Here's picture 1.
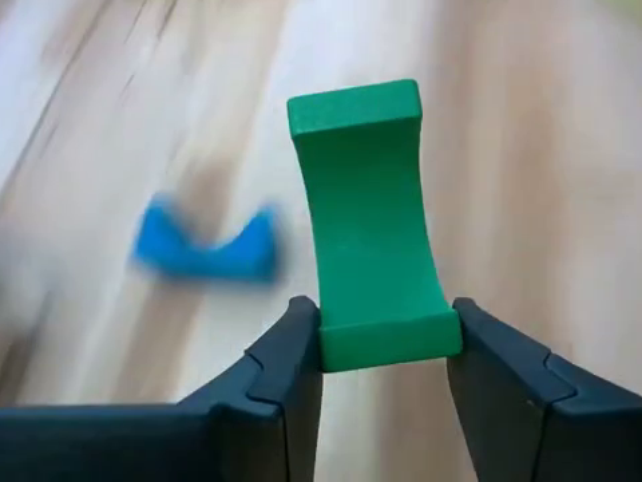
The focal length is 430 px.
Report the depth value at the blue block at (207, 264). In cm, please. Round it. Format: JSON {"answer_cm": 19}
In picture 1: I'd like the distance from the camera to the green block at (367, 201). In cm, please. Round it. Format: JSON {"answer_cm": 10}
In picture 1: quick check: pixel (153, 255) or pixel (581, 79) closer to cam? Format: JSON {"answer": "pixel (153, 255)"}
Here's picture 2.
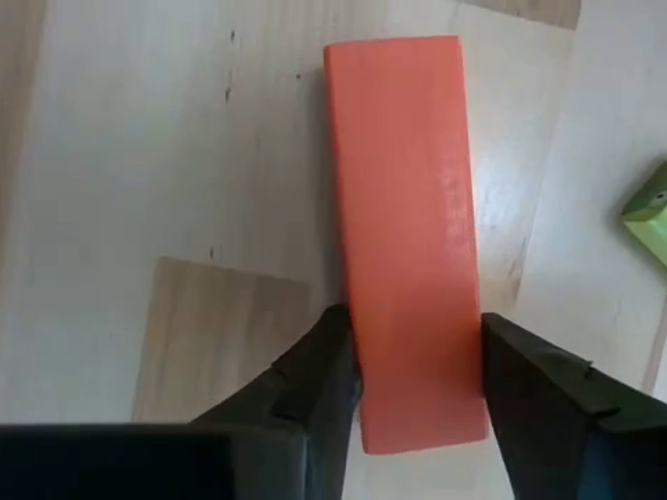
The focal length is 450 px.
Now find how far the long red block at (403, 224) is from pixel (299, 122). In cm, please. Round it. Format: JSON {"answer_cm": 4}
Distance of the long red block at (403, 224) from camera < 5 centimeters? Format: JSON {"answer": false}
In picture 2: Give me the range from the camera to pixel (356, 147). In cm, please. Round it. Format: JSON {"answer_cm": 9}
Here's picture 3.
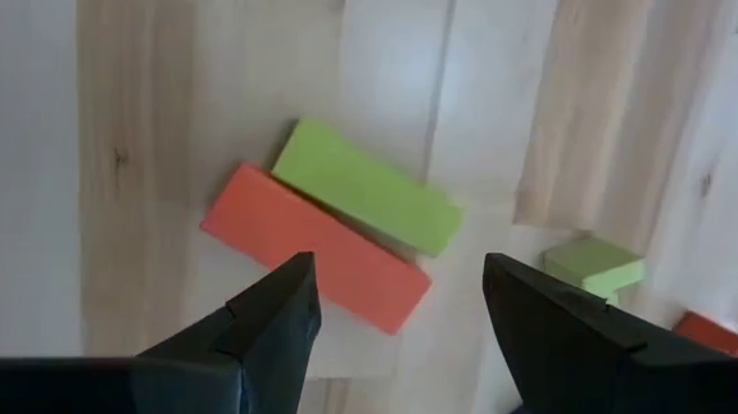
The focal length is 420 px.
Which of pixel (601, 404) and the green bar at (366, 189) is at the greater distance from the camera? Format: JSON {"answer": "green bar at (366, 189)"}
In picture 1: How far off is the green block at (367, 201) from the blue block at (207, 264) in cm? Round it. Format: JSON {"answer_cm": 11}
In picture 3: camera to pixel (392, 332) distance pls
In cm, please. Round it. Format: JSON {"answer_cm": 17}
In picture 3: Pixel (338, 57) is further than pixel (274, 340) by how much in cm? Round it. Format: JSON {"answer_cm": 9}
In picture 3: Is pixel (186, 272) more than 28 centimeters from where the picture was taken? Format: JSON {"answer": false}
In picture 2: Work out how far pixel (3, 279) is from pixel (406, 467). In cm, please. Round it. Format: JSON {"answer_cm": 11}
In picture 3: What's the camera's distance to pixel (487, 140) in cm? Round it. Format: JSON {"answer_cm": 18}
